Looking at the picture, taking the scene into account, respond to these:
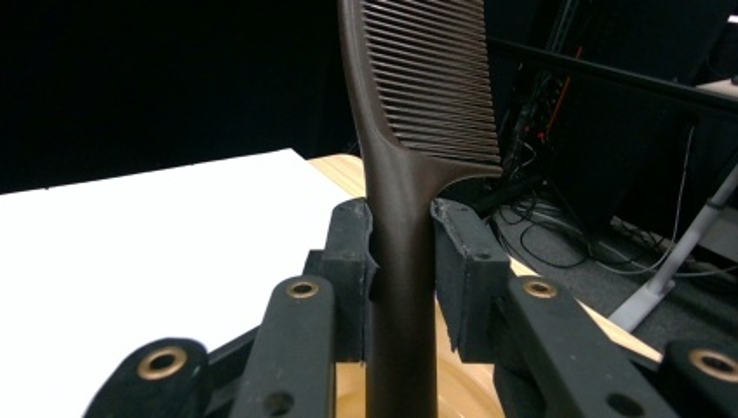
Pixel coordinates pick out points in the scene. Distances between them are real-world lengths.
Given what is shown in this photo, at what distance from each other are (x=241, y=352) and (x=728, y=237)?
1.498 meters

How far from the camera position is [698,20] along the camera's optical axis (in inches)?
42.69

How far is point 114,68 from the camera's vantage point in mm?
731

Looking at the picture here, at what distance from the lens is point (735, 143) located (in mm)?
1152

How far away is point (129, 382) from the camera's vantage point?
5.2cm

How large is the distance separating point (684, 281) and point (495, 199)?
0.766 meters

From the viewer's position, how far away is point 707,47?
106.2 centimetres

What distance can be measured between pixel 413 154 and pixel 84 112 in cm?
84.9

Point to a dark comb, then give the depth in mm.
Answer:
[409,175], 101 mm

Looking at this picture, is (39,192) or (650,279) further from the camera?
(650,279)

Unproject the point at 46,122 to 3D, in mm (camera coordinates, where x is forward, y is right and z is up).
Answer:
(686, -588, 156)

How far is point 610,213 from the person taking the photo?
1.368m

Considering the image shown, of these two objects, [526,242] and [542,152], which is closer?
[526,242]

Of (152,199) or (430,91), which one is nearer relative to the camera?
(430,91)

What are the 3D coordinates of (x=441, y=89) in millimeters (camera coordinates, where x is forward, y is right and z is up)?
(120, 23, 38)

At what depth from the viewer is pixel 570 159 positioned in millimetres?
1632

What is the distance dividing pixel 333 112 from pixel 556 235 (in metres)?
1.105

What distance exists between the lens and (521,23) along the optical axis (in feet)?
4.213
